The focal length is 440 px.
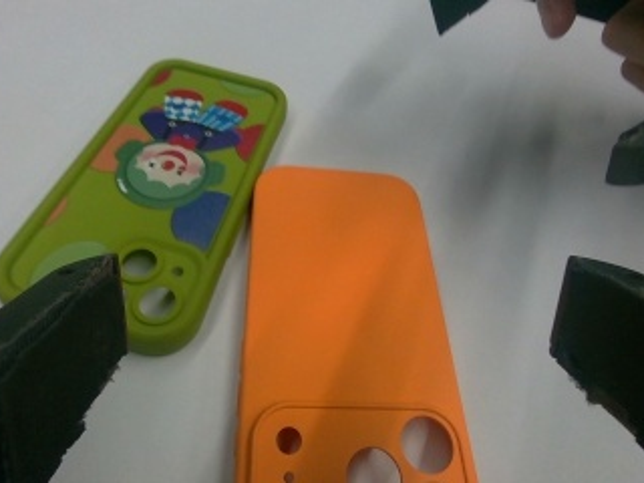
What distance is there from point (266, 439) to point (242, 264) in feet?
0.24

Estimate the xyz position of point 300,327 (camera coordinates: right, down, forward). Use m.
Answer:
(-0.008, 0.030, 0.156)

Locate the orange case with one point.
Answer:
(347,302)

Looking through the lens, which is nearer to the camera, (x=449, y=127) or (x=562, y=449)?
(x=562, y=449)

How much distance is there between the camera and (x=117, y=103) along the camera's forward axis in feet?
0.73

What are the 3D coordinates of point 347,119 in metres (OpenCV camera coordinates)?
(0.014, -0.067, 0.242)

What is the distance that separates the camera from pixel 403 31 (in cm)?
30.4

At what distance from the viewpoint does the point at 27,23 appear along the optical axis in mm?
249

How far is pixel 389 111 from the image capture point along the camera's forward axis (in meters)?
0.25

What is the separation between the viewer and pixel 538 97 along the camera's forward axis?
28.3cm

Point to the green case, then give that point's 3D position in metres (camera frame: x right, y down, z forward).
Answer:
(149, 202), at (-0.071, -0.016, 0.176)

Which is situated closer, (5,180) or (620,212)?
(5,180)

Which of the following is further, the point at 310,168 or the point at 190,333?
the point at 310,168

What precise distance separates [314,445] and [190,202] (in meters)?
0.10

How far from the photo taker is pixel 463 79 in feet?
0.93

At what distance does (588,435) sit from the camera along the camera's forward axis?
0.539 feet

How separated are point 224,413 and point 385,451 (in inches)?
2.12

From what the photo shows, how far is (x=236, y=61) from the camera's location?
25.7 cm

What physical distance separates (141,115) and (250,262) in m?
0.10
